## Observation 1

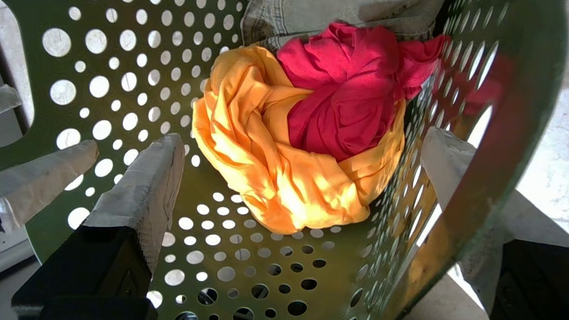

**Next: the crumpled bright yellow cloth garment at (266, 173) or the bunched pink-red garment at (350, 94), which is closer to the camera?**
The bunched pink-red garment

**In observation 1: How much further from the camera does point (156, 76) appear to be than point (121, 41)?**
Approximately 4.5 centimetres

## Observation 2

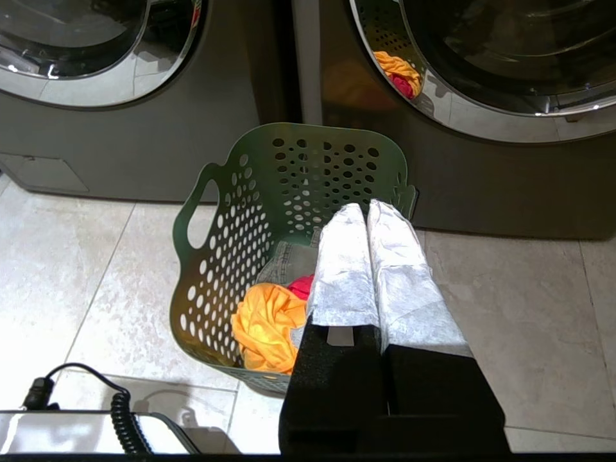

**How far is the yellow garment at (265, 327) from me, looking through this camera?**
Approximately 68.3 centimetres

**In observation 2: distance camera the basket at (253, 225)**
Approximately 79.7 centimetres

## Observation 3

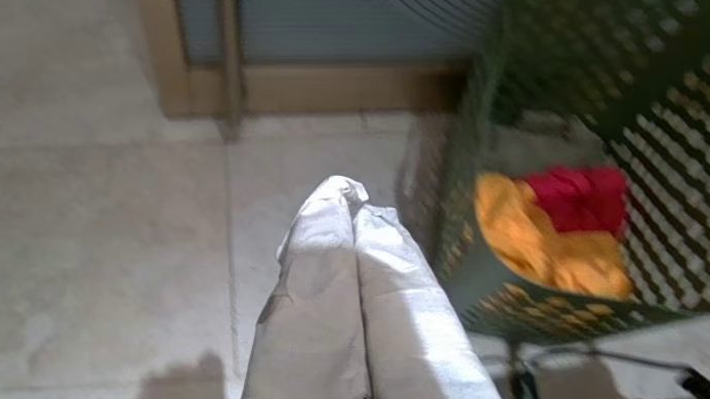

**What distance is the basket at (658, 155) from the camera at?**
Approximately 88.0 centimetres

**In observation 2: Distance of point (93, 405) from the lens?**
Approximately 78.5 centimetres

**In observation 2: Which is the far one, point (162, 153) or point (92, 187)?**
Point (92, 187)

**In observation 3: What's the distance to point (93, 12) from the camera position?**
Approximately 106.2 centimetres

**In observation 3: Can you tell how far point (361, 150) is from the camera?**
Approximately 102.2 centimetres

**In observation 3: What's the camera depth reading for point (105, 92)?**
Approximately 100.4 centimetres

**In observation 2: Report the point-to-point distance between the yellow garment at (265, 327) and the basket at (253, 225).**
Approximately 20.7 centimetres

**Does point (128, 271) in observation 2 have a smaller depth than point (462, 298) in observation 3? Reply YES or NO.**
NO

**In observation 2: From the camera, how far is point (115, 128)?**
Approximately 81.6 centimetres

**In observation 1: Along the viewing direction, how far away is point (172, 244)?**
Approximately 35.4 centimetres

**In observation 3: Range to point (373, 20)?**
Approximately 84.7 centimetres

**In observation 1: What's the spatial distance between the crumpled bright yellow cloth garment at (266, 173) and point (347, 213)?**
Approximately 9.3 centimetres

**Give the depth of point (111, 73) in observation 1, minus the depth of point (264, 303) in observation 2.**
-42.7 centimetres

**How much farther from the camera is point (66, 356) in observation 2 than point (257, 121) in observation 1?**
51.3 centimetres

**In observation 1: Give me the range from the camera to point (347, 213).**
Approximately 32.9 centimetres

